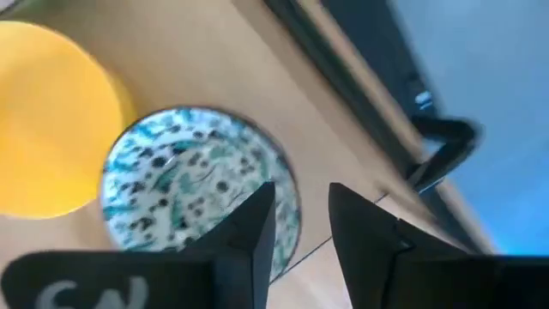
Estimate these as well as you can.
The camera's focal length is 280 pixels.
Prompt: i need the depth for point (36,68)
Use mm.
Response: From where the picture was taken, point (36,68) is about 204 mm away.

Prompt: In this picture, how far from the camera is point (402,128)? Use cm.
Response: The z-distance from the camera to point (402,128) is 24.9 cm.

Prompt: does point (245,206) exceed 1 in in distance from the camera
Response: yes

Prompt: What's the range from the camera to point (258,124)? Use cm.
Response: Point (258,124) appears at a camera distance of 21.9 cm.

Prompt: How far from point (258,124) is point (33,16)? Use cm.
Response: The straight-line distance between point (33,16) and point (258,124) is 18.8 cm.

